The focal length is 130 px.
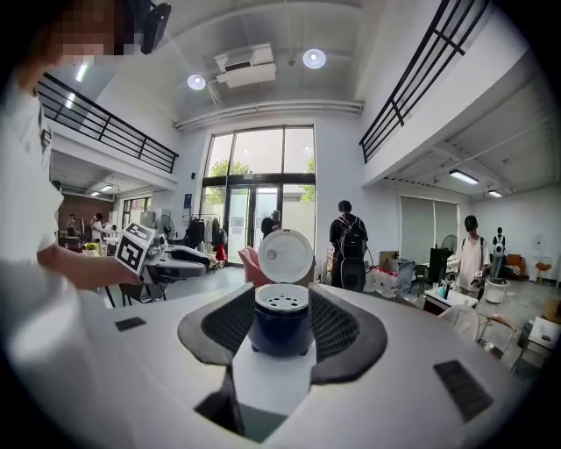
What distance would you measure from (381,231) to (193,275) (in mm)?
3763

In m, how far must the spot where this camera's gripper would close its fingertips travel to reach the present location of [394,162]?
2.673

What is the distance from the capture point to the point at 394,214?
9.272 feet

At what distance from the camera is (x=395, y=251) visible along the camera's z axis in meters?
2.730

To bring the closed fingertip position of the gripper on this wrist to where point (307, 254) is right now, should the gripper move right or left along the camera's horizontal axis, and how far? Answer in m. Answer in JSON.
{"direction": "right", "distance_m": 0.133}

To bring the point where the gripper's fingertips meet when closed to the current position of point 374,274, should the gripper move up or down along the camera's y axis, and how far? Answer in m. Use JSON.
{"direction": "down", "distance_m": 1.042}

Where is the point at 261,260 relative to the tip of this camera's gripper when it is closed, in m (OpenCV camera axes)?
(-0.089, 0.150, 0.518)

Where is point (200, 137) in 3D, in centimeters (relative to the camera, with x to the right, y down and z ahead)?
(-283.1, -286.8, 376.6)

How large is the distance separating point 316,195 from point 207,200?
10.687 ft

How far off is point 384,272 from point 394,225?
4.476ft

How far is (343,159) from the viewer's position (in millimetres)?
3113

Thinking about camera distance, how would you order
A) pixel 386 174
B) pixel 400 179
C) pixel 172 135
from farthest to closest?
pixel 172 135 > pixel 400 179 > pixel 386 174

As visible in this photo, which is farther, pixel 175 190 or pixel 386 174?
pixel 175 190

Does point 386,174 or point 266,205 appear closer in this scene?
point 386,174

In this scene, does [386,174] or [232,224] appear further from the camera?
[232,224]

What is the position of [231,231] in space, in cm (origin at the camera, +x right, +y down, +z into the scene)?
(-142.1, 33.8, 365.8)

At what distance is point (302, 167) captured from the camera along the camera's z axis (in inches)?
139.03

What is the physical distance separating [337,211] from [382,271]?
5.425 feet

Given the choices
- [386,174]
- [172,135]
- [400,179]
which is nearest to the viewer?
[386,174]

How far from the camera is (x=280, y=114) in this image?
3.461 m

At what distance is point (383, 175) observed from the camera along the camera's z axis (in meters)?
2.224

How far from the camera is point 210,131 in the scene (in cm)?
377.6

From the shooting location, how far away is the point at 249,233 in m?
3.557

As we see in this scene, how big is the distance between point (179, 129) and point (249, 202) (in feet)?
13.208

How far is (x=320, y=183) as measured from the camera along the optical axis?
315.5 cm

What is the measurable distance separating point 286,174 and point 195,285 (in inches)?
135.58

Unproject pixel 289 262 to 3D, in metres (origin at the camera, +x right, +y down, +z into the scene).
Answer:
(0.041, 0.212, 0.628)
